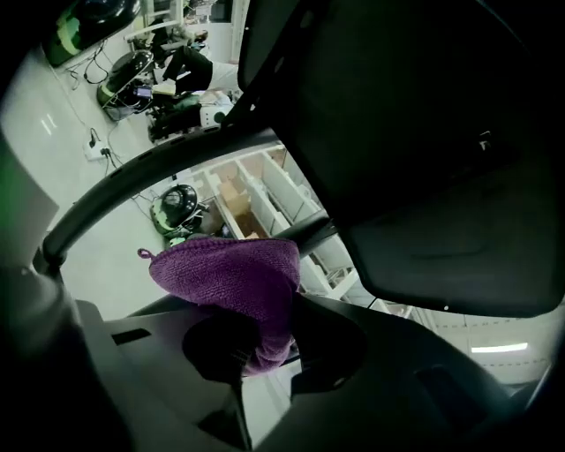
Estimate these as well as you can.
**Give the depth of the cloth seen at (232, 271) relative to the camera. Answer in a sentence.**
Measured from the camera, the cloth seen at (232, 271) is 0.08 m away.

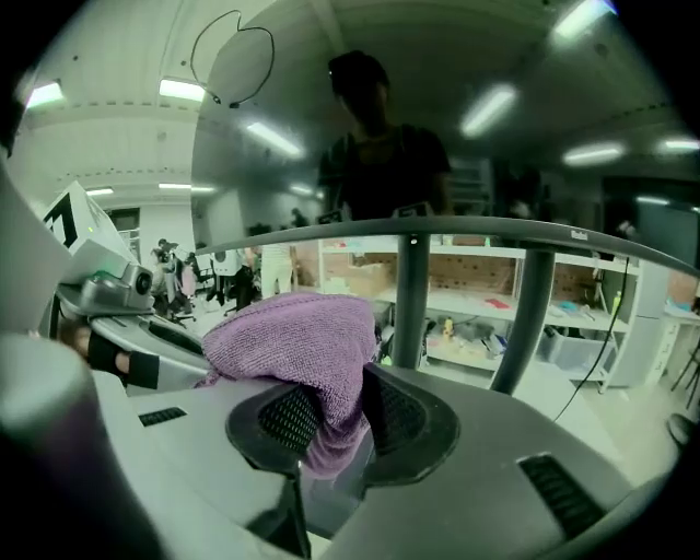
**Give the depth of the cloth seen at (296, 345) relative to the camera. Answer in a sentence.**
Measured from the camera, the cloth seen at (296, 345) is 0.08 m away.

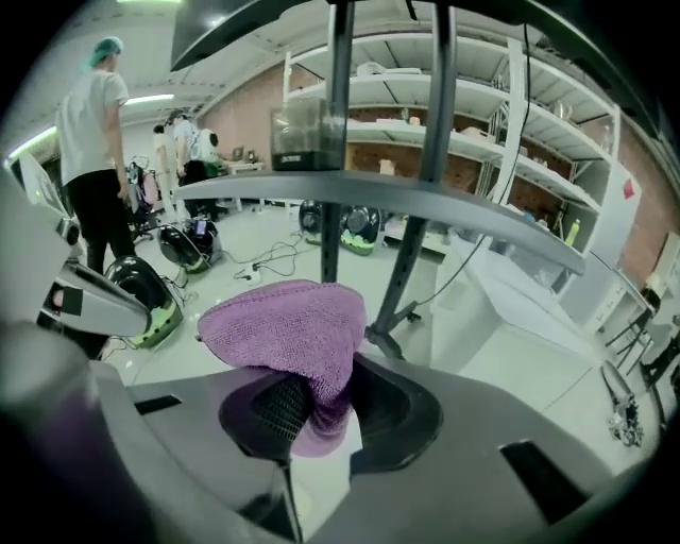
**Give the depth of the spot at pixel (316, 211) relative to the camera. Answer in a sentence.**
Measured from the camera, the spot at pixel (316, 211) is 1.20 m away.

